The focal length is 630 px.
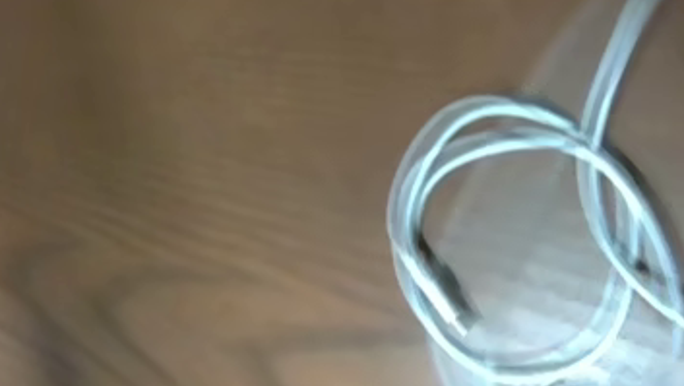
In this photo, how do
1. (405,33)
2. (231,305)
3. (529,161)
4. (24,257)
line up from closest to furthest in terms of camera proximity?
1. (529,161)
2. (405,33)
3. (231,305)
4. (24,257)

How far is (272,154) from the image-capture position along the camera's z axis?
0.907ft

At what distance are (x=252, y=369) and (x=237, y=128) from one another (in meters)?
0.112

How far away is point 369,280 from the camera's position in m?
0.254

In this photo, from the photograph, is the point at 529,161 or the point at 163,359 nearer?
the point at 529,161

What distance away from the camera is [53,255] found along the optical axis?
38.2 centimetres

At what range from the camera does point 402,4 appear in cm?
23.3

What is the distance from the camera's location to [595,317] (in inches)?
7.94

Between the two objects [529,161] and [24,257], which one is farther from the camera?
[24,257]

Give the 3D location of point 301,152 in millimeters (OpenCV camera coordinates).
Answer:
(-16, -16, 268)

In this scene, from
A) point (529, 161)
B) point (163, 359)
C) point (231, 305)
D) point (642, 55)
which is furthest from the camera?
point (163, 359)

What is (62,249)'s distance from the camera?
37.5 cm

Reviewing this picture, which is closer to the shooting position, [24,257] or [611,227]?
[611,227]

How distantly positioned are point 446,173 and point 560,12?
2.63 inches

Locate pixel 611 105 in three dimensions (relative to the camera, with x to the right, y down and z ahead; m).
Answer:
(0.085, -0.028, 0.193)

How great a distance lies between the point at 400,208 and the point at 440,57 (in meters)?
0.058

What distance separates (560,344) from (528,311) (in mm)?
16

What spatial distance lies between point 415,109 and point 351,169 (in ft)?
0.122

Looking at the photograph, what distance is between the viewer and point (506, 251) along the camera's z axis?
0.715 ft

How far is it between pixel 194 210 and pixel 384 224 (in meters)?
0.105

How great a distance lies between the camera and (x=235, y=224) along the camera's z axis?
0.294 meters

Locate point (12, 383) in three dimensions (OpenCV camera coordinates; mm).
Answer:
(-214, 125, 429)

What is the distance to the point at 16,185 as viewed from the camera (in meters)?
0.394
